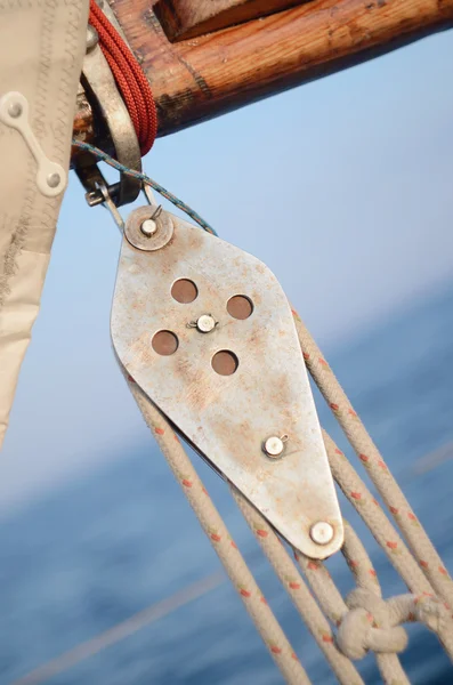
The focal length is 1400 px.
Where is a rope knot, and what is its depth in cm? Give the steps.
Position in the image: (369, 627)
Edge pixels: (347, 597), (389, 653)
Apparent span = √((389 − 347)² + (653 − 597)²) = 70 px
Actual span ≈ 4.3 cm
Distance from the camera = focal length × actual span ÷ apparent span = 1400 × 4.3 ÷ 70 = 86.0 cm
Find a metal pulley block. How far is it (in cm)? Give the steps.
Position in the image: (227, 370)
Edge pixels: (135, 212), (330, 551)
Apparent span = √((330 − 135)² + (551 − 212)²) = 391 px
Actual span ≈ 25.6 cm
Distance from the camera = focal length × actual span ÷ apparent span = 1400 × 25.6 ÷ 391 = 91.7 cm
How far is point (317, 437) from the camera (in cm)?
90.6
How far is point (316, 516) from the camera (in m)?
0.892
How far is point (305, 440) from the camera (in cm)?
90.6
